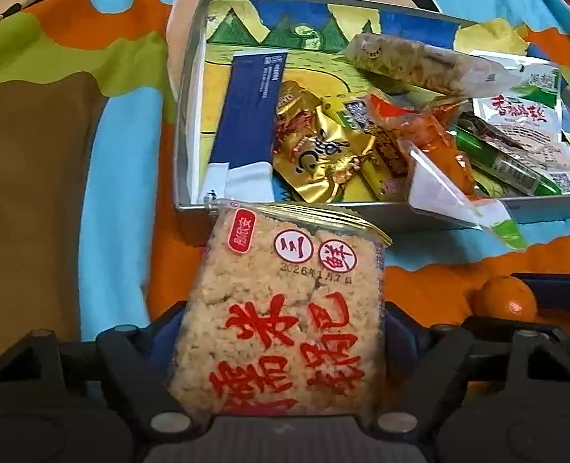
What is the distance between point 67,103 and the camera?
0.192 m

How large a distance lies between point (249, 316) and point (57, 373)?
0.064 meters

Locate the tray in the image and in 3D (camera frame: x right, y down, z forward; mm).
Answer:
(188, 74), at (-67, -109, 248)

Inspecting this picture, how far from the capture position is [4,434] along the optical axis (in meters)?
0.047

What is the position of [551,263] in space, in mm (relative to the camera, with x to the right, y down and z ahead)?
(163, 21, 195)

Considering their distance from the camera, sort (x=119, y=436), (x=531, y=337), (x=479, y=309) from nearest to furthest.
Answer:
(x=119, y=436) → (x=531, y=337) → (x=479, y=309)

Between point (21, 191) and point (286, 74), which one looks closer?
point (21, 191)

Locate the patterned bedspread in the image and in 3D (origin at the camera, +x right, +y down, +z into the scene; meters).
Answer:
(22, 147), at (-0.134, -0.041, 0.160)

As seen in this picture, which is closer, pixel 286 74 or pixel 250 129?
pixel 250 129

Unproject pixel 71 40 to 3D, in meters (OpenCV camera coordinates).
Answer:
(-0.177, -0.156, 0.255)

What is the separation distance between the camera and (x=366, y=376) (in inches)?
4.44

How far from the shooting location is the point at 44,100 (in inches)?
7.40

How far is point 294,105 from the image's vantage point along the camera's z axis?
0.815 feet

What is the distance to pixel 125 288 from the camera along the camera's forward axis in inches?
5.63

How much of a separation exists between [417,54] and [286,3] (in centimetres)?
15.6

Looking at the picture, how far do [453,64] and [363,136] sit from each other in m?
0.076

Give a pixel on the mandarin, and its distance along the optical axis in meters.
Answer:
(504, 298), 0.163 meters

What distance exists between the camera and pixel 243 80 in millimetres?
266

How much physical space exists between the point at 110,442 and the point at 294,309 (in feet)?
0.270

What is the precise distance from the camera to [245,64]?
281 millimetres
